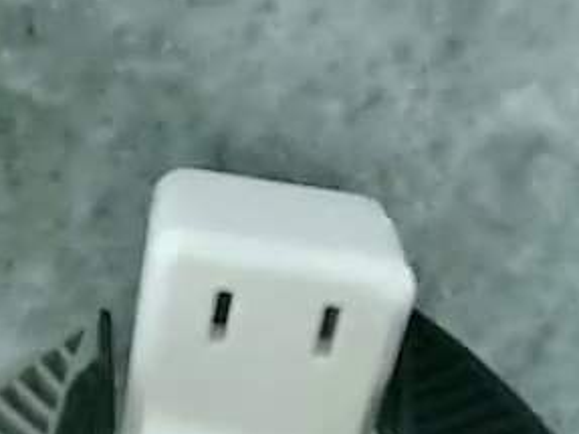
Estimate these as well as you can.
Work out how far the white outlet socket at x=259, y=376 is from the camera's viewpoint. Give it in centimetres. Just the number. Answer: 10.5
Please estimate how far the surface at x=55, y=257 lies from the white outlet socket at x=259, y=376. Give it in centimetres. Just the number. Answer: 3.5
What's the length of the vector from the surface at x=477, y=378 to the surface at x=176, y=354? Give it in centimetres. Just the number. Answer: 3.6
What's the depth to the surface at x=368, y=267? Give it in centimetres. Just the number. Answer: 10.0
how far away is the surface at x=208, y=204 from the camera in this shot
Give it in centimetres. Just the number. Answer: 10.3
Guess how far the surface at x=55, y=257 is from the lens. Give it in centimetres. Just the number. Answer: 12.2
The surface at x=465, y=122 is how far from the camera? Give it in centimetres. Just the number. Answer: 11.6
